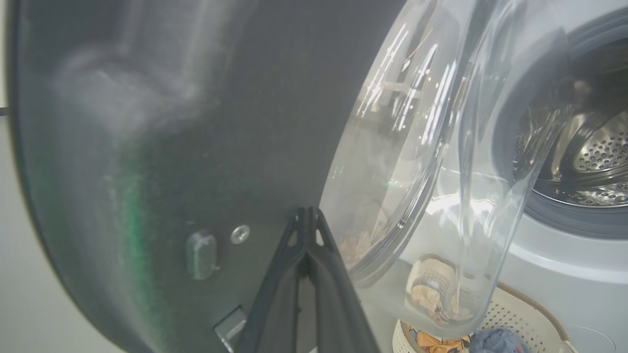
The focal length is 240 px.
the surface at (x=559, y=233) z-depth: 393 mm
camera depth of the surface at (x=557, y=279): 412 mm
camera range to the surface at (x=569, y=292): 408 mm
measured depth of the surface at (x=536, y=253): 420 mm
